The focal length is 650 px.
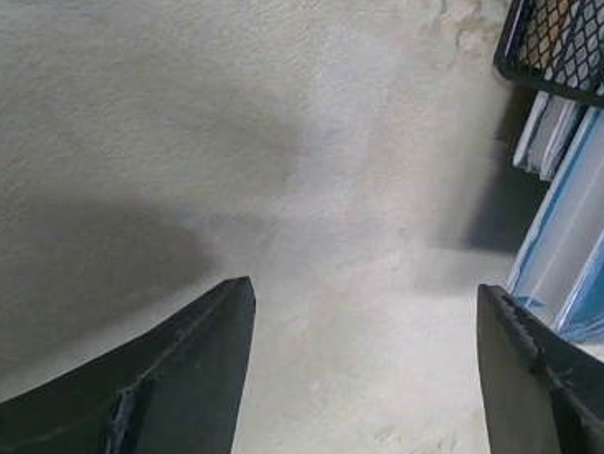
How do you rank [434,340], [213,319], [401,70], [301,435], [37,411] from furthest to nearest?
[434,340], [301,435], [401,70], [213,319], [37,411]

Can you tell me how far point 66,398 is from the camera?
87 millimetres

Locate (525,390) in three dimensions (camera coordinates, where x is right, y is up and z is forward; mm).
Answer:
(32, -24, 91)

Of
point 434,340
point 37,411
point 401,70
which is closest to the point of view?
point 37,411

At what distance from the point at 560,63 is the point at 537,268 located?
2.44 inches

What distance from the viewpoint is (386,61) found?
167 millimetres

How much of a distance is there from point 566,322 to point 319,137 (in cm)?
9.4

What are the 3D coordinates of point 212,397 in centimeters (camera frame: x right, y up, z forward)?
(-1.5, -3.0, 12.0)

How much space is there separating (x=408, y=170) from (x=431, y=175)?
0.036 feet

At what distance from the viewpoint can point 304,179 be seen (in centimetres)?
16.6

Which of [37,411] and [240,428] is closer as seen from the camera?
[37,411]

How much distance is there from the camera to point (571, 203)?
0.182 meters

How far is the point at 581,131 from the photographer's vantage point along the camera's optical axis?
178 millimetres

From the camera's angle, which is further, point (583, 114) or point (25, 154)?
point (583, 114)

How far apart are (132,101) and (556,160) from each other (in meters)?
0.123

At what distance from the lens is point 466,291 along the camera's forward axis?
0.768ft

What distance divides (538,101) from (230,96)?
0.099m

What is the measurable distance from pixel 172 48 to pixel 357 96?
52 millimetres

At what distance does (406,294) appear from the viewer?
0.699ft

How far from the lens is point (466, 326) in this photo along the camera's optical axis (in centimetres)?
24.4

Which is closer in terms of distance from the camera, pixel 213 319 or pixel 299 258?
pixel 213 319

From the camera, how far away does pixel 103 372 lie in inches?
3.81

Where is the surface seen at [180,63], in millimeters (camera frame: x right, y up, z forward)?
(-24, 34, 135)
